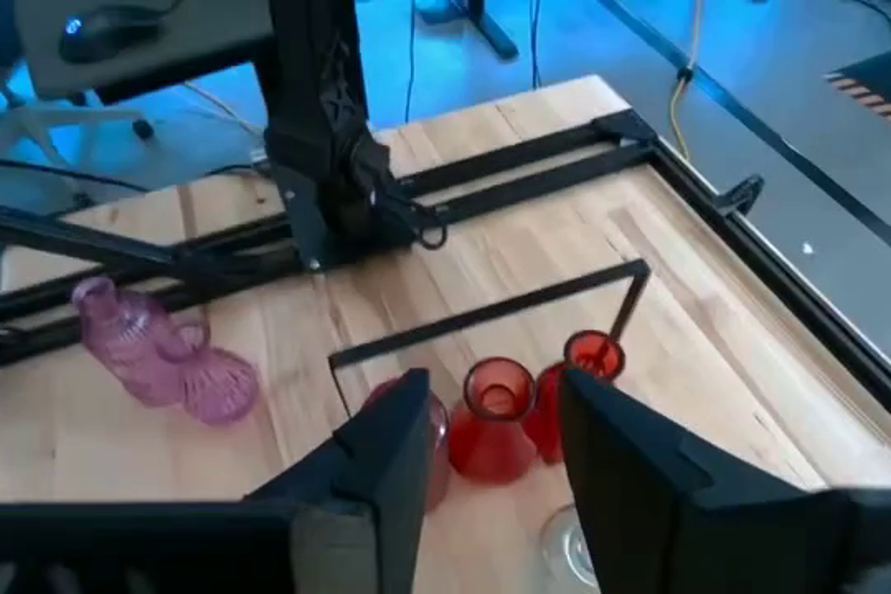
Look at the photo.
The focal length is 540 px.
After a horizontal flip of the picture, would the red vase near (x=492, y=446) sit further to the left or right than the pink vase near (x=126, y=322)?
left
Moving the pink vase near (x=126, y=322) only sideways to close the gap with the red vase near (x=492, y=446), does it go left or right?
right
